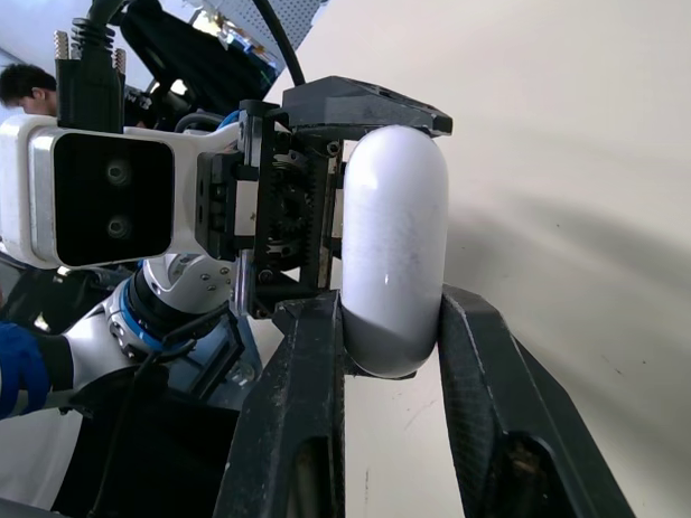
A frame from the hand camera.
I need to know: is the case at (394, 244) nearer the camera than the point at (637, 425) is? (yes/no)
Yes
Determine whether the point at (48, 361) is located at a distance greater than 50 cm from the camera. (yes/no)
No
